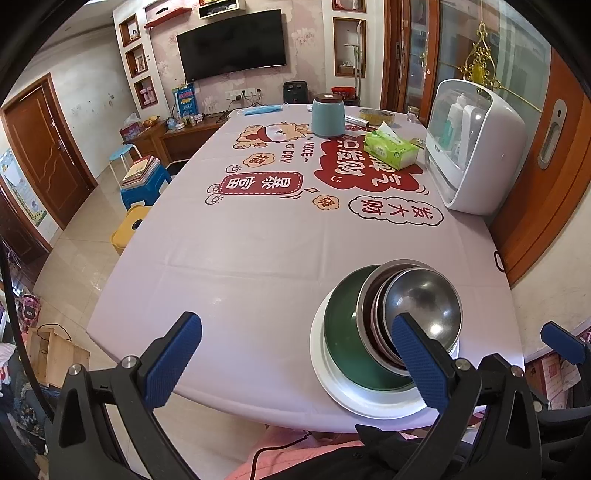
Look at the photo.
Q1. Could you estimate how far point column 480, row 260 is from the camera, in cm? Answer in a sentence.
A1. It's 35.3cm away.

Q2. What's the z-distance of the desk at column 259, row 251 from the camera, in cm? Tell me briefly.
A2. Maybe 40.6cm.

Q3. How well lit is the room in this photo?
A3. Bright and evenly lit

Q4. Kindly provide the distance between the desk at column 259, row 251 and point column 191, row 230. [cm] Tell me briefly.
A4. About 17.1cm.

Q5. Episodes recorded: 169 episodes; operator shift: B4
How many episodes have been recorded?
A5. 169 episodes have been recorded.

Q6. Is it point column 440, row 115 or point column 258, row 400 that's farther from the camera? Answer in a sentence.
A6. It would be point column 440, row 115.

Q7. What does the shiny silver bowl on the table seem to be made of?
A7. Metal, likely stainless steel

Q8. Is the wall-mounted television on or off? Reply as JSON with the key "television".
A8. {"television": "off"}

